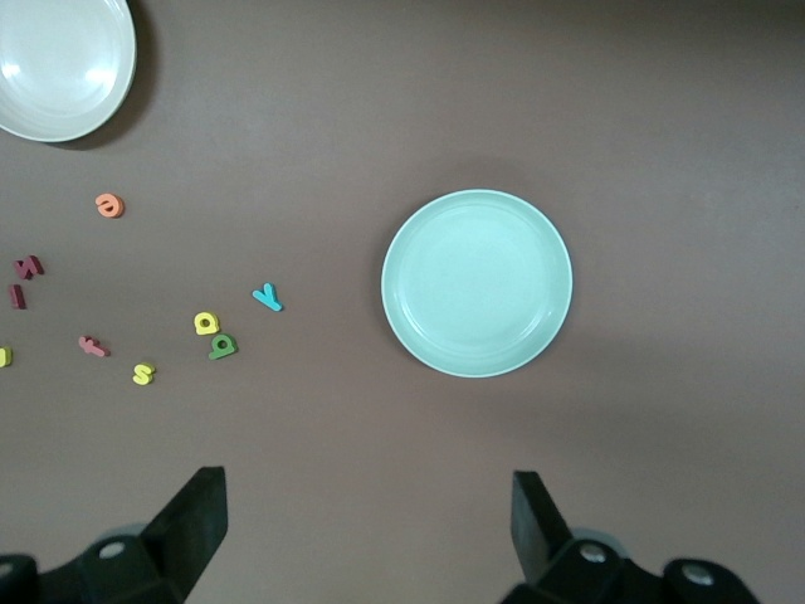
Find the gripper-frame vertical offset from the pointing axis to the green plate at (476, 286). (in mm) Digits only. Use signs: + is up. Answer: 36
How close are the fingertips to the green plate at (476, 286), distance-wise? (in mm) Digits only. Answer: 383
